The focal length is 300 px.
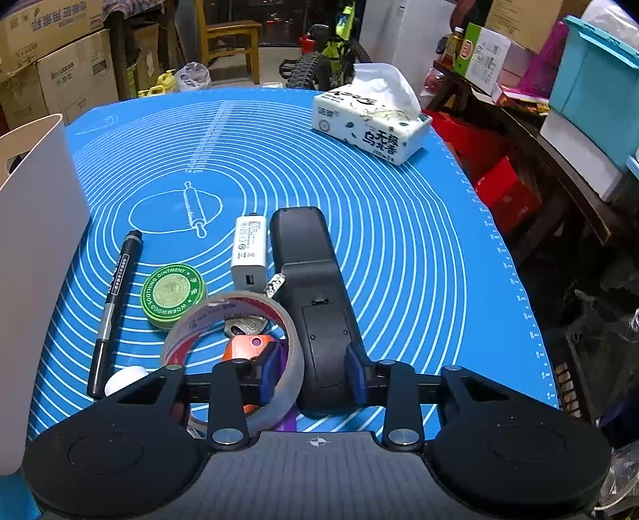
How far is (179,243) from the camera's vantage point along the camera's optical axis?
0.236 metres

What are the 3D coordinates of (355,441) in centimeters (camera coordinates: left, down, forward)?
(-0.8, 3.4, 5.6)

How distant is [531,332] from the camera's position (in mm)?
221

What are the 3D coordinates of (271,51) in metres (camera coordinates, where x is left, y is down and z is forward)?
(0.460, -2.192, 2.212)

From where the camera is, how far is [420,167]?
1.134 ft

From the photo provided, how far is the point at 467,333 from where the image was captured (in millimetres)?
215

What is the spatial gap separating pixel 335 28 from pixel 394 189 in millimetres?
781

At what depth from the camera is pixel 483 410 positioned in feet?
0.198

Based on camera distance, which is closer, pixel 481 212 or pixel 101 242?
pixel 101 242

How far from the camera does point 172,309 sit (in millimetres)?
180

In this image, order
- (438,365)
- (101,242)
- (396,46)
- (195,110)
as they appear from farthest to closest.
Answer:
1. (396,46)
2. (195,110)
3. (101,242)
4. (438,365)

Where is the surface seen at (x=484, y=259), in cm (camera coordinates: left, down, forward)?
(-16.5, -2.2, 26.6)

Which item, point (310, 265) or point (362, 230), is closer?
point (310, 265)

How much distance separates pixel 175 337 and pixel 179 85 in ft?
5.673

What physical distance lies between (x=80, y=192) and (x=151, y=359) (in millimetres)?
181

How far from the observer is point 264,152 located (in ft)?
1.075

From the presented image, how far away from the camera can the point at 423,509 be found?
0.037 metres

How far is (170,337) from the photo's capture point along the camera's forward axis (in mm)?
162

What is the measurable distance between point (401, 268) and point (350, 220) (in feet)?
0.219

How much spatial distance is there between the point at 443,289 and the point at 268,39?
3.230 m

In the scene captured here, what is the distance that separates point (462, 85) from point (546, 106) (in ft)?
1.056

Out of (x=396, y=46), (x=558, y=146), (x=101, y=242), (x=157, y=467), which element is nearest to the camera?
(x=157, y=467)

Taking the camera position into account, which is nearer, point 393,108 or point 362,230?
point 362,230
